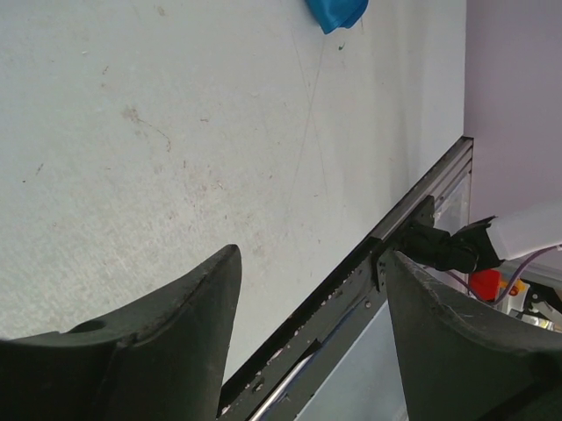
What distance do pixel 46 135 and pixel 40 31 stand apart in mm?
55

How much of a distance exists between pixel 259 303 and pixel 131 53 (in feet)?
0.827

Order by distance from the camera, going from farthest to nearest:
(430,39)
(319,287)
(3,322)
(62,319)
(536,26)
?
(536,26) > (430,39) > (319,287) > (62,319) > (3,322)

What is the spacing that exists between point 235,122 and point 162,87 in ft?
0.224

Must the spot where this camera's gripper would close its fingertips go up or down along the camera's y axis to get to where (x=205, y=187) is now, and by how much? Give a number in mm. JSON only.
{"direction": "up", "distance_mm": 37}

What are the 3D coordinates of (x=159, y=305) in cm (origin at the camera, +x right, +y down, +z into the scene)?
(-2.8, 2.2, 9.1)

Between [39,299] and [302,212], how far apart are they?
0.244 m

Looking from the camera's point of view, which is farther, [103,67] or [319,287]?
[319,287]

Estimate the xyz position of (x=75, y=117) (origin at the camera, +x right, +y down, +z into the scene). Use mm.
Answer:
(-121, -56, 236)

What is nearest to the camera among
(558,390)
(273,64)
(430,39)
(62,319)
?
(558,390)

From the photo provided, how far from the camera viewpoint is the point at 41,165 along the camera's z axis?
0.750ft

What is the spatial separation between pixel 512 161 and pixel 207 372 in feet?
2.632

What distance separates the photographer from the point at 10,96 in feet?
0.696

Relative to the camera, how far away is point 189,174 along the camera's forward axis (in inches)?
11.79

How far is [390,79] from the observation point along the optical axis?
0.481 metres

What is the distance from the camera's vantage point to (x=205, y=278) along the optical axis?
109 mm

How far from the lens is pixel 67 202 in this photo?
0.797ft

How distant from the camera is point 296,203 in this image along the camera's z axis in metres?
0.400

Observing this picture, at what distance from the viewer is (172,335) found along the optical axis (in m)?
0.081

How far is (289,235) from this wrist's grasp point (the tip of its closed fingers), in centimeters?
25.3

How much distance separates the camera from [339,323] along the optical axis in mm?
515

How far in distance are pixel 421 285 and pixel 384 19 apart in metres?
0.432

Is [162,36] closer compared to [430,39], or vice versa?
[162,36]

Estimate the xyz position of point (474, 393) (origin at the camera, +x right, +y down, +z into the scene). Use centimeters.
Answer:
(3.4, 3.2, 6.3)

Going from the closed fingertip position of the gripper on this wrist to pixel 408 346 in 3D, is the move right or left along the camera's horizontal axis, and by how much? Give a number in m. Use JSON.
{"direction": "right", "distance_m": 0.025}

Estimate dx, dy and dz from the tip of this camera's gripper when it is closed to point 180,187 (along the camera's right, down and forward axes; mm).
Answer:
(-88, -36, 147)
